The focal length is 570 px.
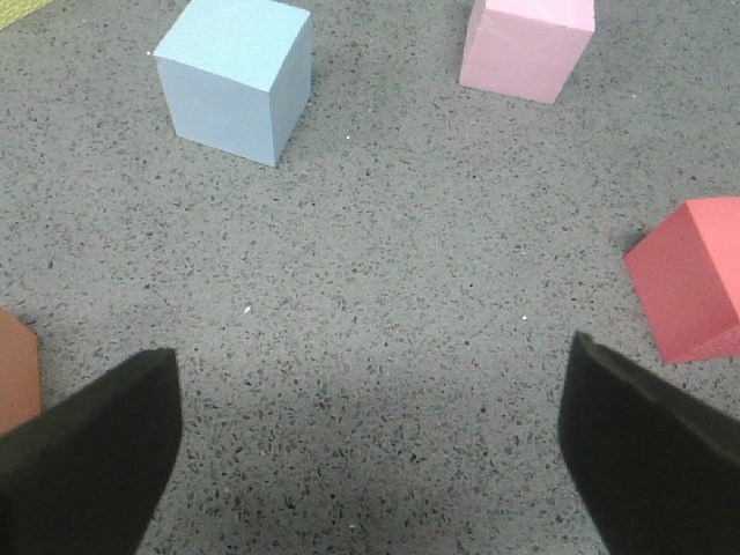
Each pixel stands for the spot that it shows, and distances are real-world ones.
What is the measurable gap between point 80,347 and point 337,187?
152 millimetres

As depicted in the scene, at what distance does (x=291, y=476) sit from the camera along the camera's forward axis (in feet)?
0.81

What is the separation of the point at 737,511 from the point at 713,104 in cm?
39.1

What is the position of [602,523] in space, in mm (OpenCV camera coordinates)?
(36, 42, 89)

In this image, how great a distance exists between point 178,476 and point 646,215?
285mm

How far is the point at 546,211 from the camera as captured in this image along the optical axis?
32.8 cm

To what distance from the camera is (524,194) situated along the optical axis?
33.3cm

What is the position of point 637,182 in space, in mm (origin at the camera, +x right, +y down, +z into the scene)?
(161, -42, 345)

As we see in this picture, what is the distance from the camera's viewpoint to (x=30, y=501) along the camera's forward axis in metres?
0.07

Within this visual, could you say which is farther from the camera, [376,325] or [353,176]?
[353,176]

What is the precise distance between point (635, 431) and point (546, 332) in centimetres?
21.7

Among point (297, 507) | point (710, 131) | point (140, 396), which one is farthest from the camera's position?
point (710, 131)

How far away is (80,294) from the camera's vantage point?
0.28 metres

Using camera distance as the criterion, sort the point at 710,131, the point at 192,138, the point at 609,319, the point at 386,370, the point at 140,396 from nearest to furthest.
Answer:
the point at 140,396 < the point at 386,370 < the point at 609,319 < the point at 192,138 < the point at 710,131

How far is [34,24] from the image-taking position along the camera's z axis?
0.35 metres

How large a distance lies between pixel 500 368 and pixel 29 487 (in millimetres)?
242

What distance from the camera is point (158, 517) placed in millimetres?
235

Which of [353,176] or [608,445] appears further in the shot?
[353,176]

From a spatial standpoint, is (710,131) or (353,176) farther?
(710,131)

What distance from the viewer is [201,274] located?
0.944 ft

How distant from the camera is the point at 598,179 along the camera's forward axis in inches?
13.51

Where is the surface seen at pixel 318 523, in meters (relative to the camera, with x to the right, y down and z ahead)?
(-0.022, 0.114, 0.240)

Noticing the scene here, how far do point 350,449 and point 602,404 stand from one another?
0.601 ft
